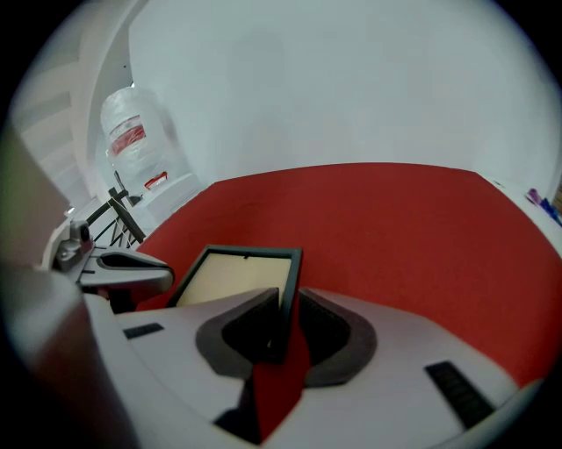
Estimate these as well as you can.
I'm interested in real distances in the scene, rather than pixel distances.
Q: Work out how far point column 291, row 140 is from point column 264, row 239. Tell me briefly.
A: Around 381 mm.
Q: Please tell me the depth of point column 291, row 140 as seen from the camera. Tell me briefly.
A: About 414 mm.
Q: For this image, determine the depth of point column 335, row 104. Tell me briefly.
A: Approximately 307 mm.
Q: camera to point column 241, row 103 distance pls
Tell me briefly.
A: The depth is 361 mm.
